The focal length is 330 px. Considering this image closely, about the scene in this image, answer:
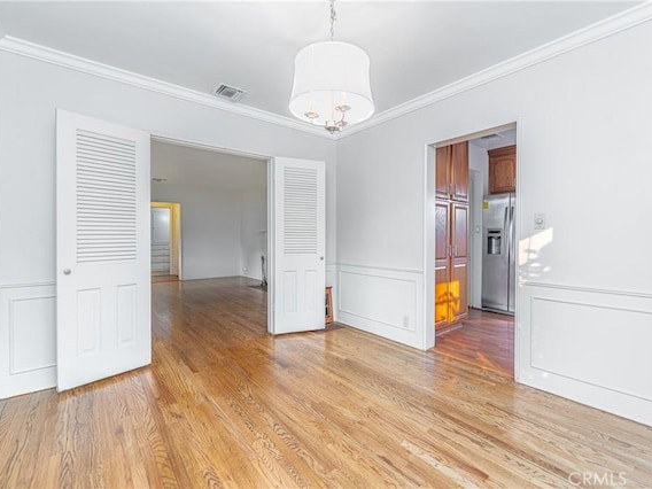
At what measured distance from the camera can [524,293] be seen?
2.66m

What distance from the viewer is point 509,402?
235 centimetres

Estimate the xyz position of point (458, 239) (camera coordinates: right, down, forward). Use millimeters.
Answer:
(1812, -71, 4390)

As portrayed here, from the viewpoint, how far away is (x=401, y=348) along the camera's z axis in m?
3.56

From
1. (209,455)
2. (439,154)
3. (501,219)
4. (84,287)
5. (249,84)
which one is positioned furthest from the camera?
(501,219)

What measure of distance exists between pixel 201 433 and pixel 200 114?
3.01 metres

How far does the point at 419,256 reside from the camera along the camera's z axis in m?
3.54

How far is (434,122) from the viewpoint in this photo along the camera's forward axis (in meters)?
3.37

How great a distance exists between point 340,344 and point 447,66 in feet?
9.74

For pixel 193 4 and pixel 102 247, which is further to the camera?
pixel 102 247

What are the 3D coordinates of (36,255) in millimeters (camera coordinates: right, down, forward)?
(-2293, 86, 2729)

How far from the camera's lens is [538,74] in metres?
2.57

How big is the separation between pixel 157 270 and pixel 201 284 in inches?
101

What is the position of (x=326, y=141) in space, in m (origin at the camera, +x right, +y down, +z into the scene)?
(0.02, -1.45, 4.63)

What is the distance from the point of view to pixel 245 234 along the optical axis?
1011 centimetres

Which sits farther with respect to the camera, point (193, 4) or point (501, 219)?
point (501, 219)

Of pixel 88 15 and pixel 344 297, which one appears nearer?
pixel 88 15

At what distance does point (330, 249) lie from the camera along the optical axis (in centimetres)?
467

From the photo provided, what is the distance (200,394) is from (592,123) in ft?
11.6

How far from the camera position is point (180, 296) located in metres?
6.81

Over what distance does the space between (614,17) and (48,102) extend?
168 inches

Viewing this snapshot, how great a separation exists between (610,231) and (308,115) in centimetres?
223

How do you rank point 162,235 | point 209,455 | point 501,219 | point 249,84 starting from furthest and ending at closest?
point 162,235 > point 501,219 > point 249,84 > point 209,455
